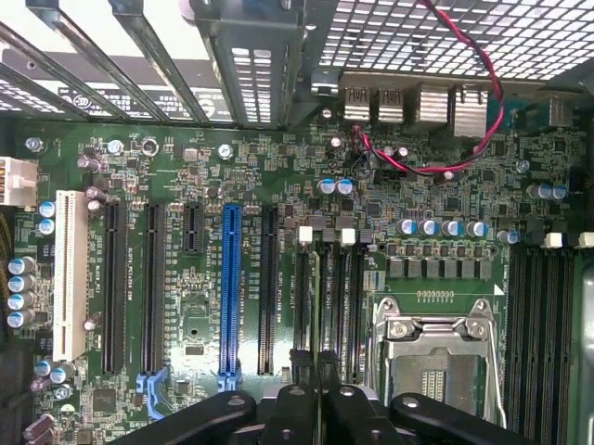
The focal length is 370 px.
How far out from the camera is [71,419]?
0.639ft

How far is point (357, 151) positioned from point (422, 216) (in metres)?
0.058

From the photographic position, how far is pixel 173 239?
198 mm

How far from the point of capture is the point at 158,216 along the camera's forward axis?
195mm

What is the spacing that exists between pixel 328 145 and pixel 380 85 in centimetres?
4.0

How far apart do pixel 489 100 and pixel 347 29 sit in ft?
0.334

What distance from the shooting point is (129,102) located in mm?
165

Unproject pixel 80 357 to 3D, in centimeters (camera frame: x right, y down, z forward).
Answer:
(-11.6, 7.0, 19.5)

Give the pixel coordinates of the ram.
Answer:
[316,297]

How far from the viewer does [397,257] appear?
206 millimetres

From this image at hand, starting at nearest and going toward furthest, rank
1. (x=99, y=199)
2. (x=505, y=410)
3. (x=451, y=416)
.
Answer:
(x=451, y=416), (x=99, y=199), (x=505, y=410)

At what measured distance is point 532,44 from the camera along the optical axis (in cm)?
13.8

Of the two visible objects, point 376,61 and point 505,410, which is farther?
point 505,410

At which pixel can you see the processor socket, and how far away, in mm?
[431,357], 205 mm

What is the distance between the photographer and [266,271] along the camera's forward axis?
7.82 inches

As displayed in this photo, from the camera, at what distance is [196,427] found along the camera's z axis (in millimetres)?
80

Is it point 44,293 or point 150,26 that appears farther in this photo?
point 44,293

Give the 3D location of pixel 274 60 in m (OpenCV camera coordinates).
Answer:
(-0.007, -0.052, 0.113)

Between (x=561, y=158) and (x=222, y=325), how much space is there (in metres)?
0.217
